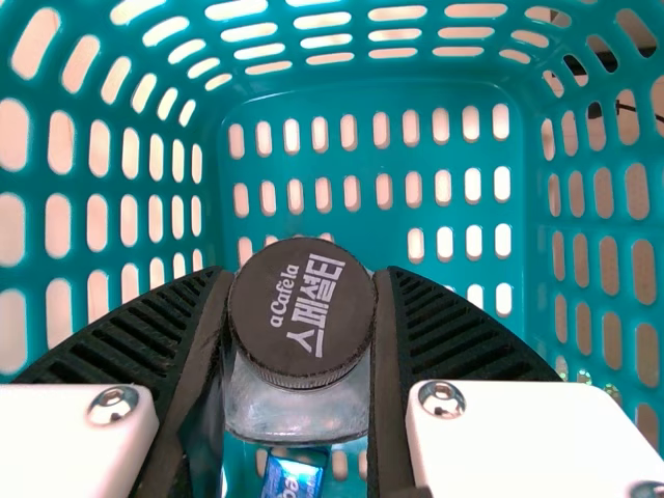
1. quick one: does the black cap at x=303, y=296 move right or left to get to the teal basket at x=450, y=139? Answer in JSON.
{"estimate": "right"}
2. In the picture, does the path from the teal basket at x=450, y=139 to the black cap at x=303, y=296 go down or up? Answer in JSON.
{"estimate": "down"}
3. I'm curious, is the black cap at x=303, y=296 narrower than 6 centimetres? Answer in JSON.
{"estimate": true}
